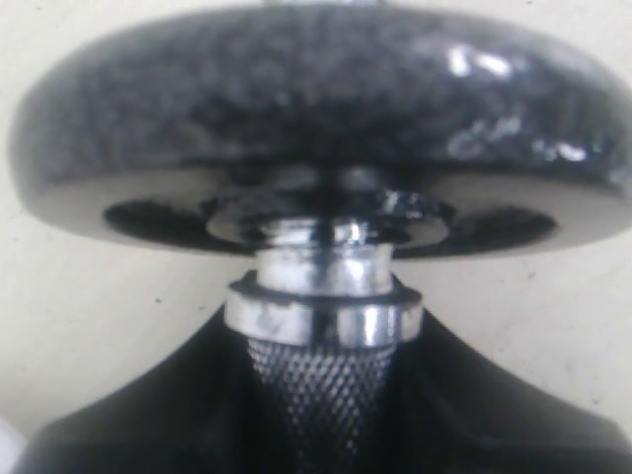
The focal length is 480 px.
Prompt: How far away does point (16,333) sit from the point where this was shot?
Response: Roughly 13.2 cm.

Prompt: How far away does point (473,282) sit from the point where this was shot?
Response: Roughly 12.4 cm.

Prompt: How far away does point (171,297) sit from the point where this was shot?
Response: Roughly 12.9 cm.

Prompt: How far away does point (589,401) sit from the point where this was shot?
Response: Roughly 12.0 cm.

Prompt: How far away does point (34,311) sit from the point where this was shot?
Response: Roughly 13.2 cm.

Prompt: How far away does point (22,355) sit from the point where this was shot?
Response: Roughly 13.1 cm.

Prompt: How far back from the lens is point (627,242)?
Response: Roughly 12.1 cm.

